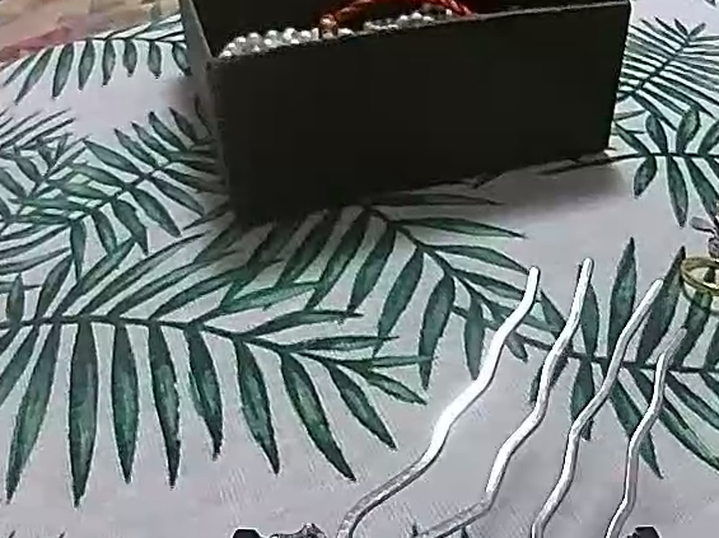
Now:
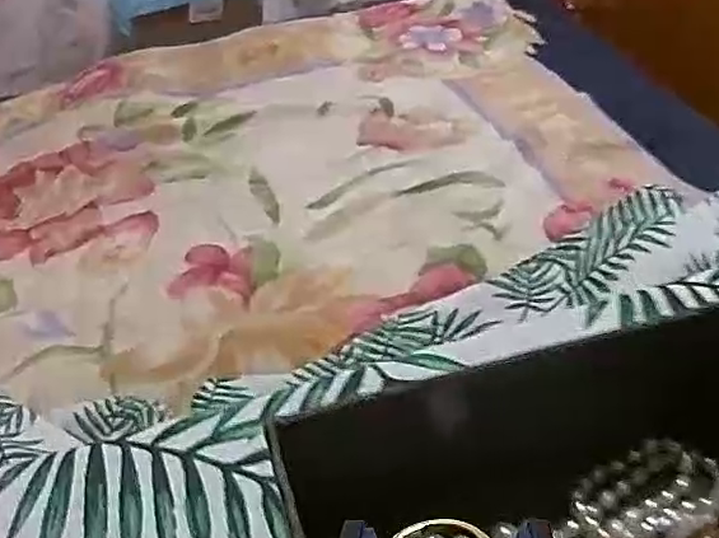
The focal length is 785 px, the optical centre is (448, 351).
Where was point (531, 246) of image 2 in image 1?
hidden
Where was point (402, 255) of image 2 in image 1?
hidden
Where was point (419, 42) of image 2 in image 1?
out of view
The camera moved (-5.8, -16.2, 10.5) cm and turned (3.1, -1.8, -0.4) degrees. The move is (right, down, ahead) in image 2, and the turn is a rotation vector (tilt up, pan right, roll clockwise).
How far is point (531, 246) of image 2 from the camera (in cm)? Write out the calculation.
Same point in image 1: hidden, so can't triangulate
Depth ≈ 77.6 cm
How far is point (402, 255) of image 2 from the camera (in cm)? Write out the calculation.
Same point in image 1: hidden, so can't triangulate
Depth ≈ 77.4 cm
